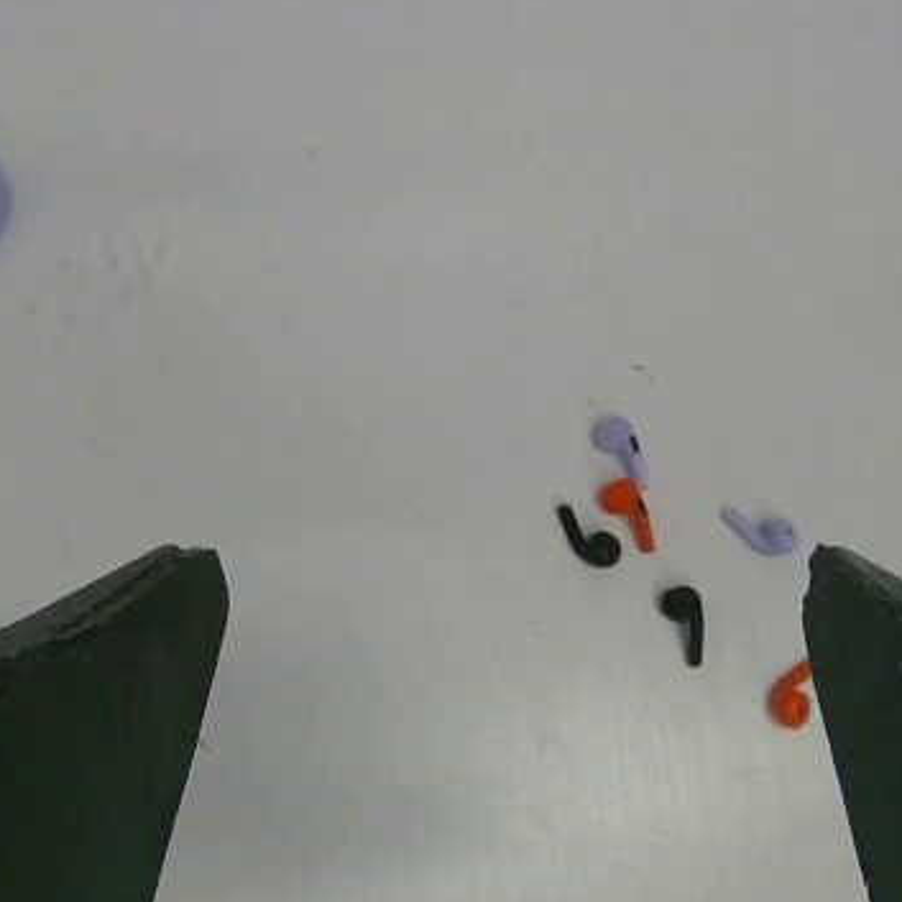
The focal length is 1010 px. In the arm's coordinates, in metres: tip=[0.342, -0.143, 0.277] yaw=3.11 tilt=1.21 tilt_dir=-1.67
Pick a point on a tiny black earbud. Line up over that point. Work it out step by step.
Tiny black earbud: pixel (599, 550)
Where the gripper would land: (400, 703)
Offset right in the picture ≈ 0.077 m
Offset up in the picture ≈ 0.061 m
Picture right, in the arm's axes = (cos(yaw), sin(yaw)) = (cos(3.11), sin(3.11)) = (-1.000, 0.032)
Picture up, in the arm's axes = (-sin(yaw), cos(yaw)) = (-0.032, -1.000)
Move = offset right × picture right + offset up × picture up = 0.077 × (-1.000, 0.032) + 0.061 × (-0.032, -1.000) = (-0.079, -0.059) m
New position = tip + move = (0.342, -0.143) + (-0.079, -0.059) = (0.263, -0.202) m
Distance to move = √((-0.079)² + (-0.059)²) = 0.099 m
Lined up before moving (within 0.02 m)? 0.099 ≥ 0.02, so no
